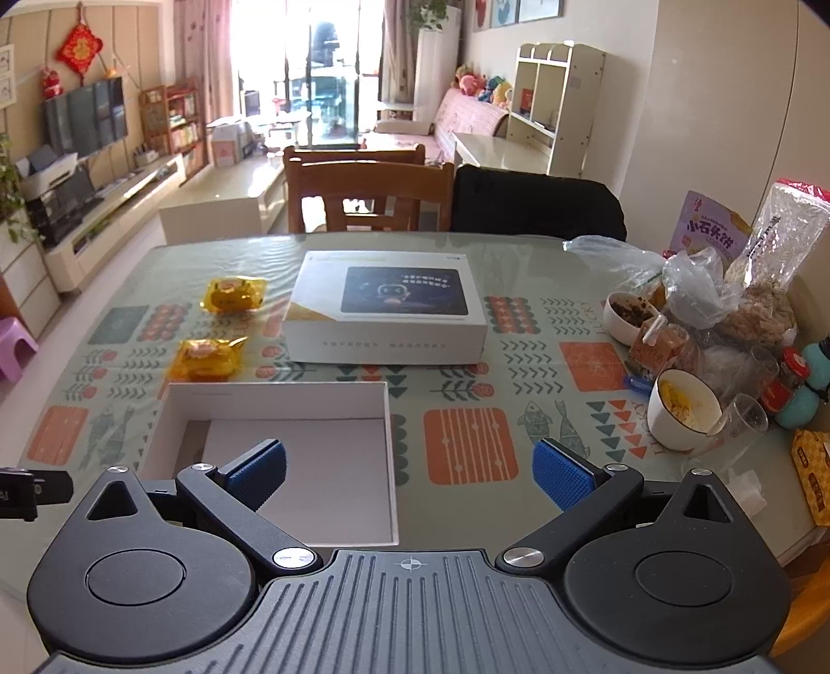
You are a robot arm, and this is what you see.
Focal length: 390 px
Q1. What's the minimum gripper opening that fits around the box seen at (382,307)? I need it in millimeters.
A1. 244 millimeters

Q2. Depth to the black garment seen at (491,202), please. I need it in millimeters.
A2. 848 millimeters

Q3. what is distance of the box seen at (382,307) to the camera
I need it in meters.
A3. 0.475 meters

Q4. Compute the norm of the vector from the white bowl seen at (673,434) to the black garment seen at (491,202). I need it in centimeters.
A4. 65.8 centimeters

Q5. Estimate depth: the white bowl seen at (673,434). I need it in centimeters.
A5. 39.1 centimeters

